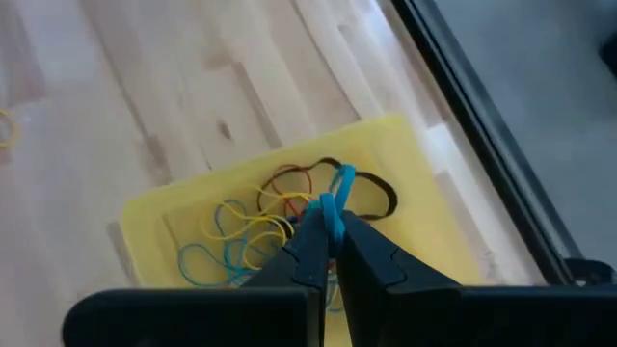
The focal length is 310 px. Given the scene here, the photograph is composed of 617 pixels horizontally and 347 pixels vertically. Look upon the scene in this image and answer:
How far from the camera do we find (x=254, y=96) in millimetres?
334

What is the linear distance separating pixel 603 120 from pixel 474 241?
1778mm

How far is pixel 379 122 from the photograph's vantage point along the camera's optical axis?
0.369 metres

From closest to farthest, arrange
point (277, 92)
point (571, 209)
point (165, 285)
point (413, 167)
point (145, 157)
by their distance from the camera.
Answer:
point (165, 285)
point (145, 157)
point (277, 92)
point (413, 167)
point (571, 209)

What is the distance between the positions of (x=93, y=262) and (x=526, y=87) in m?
1.768

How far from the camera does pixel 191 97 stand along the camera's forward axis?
31.4 centimetres

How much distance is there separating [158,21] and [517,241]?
18.97 inches

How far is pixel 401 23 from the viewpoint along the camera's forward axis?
419 mm

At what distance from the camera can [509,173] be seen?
385 mm

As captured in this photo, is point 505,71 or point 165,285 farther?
point 505,71

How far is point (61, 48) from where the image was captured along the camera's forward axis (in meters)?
0.291

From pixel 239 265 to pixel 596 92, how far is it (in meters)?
2.072

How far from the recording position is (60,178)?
26.5cm

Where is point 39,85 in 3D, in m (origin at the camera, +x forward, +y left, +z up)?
(0.278, 0.240, 0.078)

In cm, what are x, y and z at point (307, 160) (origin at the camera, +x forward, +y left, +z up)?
(32.9, 0.0, 1.3)

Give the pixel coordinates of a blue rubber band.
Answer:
(337, 188)

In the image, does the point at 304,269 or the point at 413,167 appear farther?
the point at 413,167

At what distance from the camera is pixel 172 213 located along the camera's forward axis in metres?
0.282
